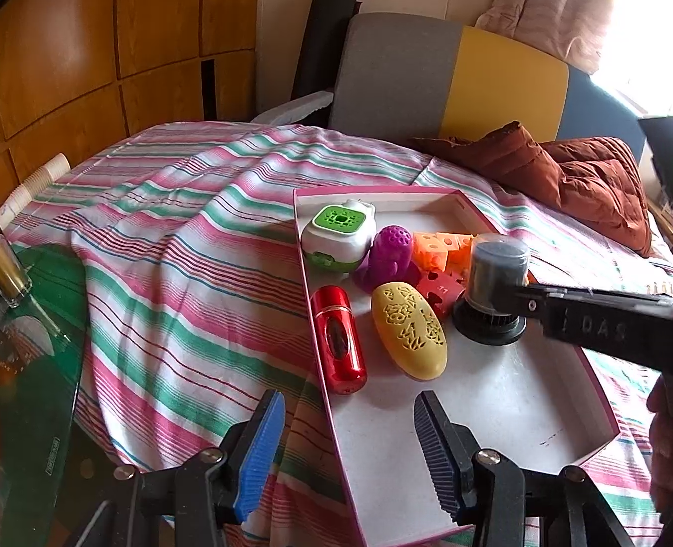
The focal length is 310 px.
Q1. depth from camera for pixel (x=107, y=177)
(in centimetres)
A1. 43.0 centimetres

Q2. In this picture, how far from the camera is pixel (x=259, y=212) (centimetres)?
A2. 32.1 centimetres

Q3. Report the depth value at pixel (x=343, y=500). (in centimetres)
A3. 12.6 centimetres

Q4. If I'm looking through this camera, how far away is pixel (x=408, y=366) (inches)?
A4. 6.5 inches

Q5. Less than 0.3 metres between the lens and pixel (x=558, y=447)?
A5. yes

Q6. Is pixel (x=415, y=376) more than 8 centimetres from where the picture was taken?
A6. yes

